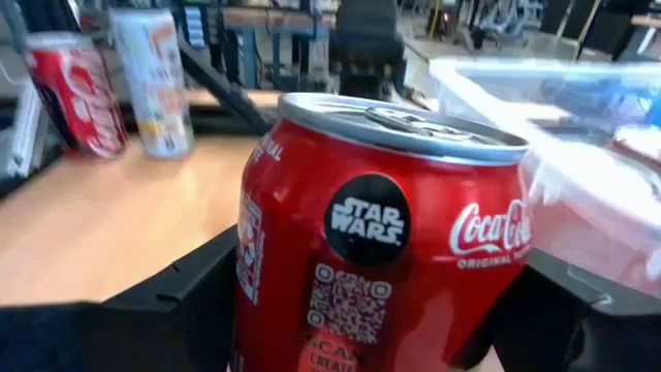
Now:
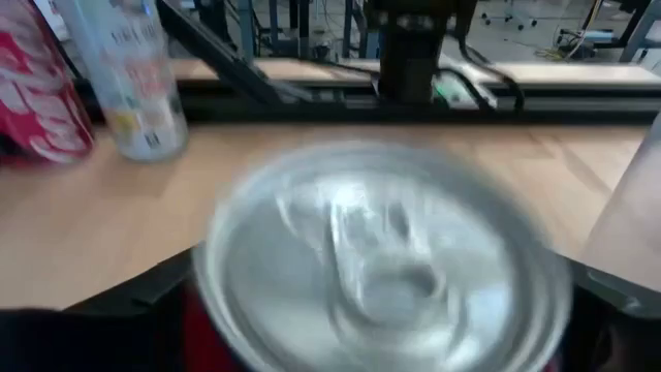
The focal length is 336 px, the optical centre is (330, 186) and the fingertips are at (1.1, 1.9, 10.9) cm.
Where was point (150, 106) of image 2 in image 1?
[170, 120]
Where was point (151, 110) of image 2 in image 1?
[170, 122]
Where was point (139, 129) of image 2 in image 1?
[161, 136]
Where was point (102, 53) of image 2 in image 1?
[143, 84]
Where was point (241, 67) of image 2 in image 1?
[235, 97]
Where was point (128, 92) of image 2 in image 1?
[156, 110]
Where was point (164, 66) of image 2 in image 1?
[182, 94]
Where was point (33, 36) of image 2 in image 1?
[99, 72]
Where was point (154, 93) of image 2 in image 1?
[174, 111]
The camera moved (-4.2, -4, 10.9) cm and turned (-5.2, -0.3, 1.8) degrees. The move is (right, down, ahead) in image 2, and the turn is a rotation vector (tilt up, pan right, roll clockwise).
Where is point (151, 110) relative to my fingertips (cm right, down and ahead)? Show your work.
In image 1: (170, 122)
Lens distortion: small
Corrected for the turn = (170, 122) rotated by (5.2, 0.3, -1.8) degrees = (166, 95)
Shift in x = 166 - 151 = 15 px
Pixels from centre = 166 - 330 = -164 px
Depth = (focal length · move right - pixels from centre · move ahead) / shift = (336 · (-4.2) - (-164) · 10.9) / 15 = (-1411.2 - (-1787.6)) / 15 = 376.4 / 15 = 25.1 cm
Right of the camera ≈ -13.6 cm
Down from the camera ≈ -5.9 cm
From the fingertips = (right, down, depth) - fingertips = (-13.6, -5.9, 25.1) - (1.1, 1.9, 10.9) = (-14.7, -7.8, 14.2) cm
Between the fingers? no
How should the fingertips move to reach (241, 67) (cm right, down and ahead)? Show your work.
In image 1: (235, 97)
Lens distortion: small, but there's too little parallax to triangulate reliably
Depth ≈ 30.3 cm
Right of the camera = (x - centre x) · depth / focal length = (241 - 330) · 30.3 / 336 = -8.0 cm
Down from the camera = (y - centre y) · depth / focal length = (67 - 186) · 30.3 / 336 = -10.7 cm
From the fingertips = (right, down, depth) - fingertips = (-8.0, -10.7, 30.3) - (1.1, 1.9, 10.9) = (-9.1, -12.6, 19.4) cm
Between the fingers? no
